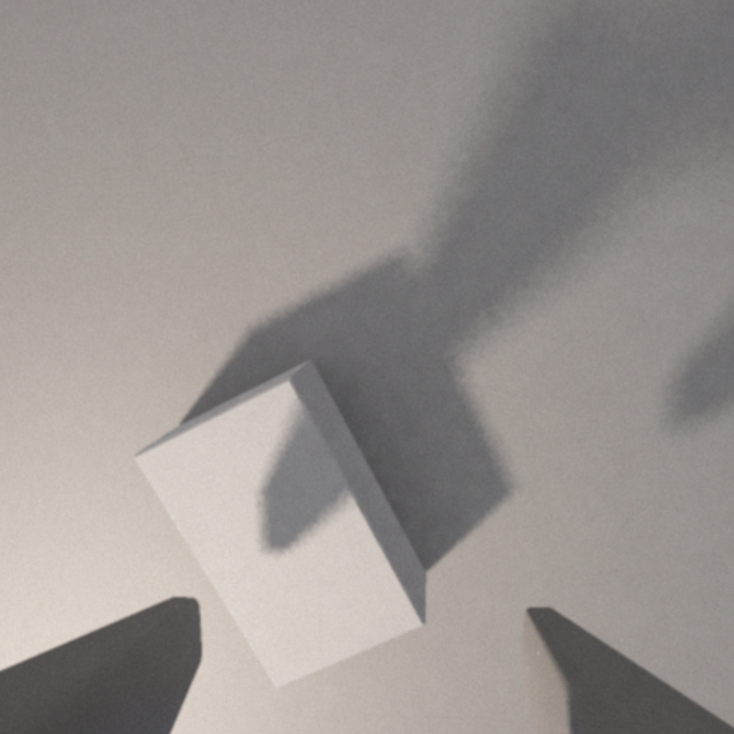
Q1. How far does the point at (535,565) sit to either side of the jaws? Reply in plain English.
A1. 4.1 centimetres right, approximately.

Q2. How far does the block at (290,526) sit to either side of the jaws? Reply in plain English.
A2. 1.7 centimetres left, approximately.

Q3. How far does the point at (314,185) sit to either side of the jaws? Reply in plain English.
A3. 1.3 centimetres left, approximately.

Q4. How far does the point at (491,234) sit to either side of the jaws? Reply in plain English.
A4. 2.8 centimetres right, approximately.

Q5. Identify whether the end effector should move up or down in the wrist image to point at the block at (290,526). Reply in plain English.
A5. Direction: up.

Q6. What is the forward (approach-axis) distance from the jaw tips to the block at (290,526)? Reply in plain English.
A6. Something like 1.6 centimetres.

Q7. fingertips to the point at (535,565), forward component along the gripper's axis only? Reply in plain English.
A7. I'd say 4.1 centimetres.

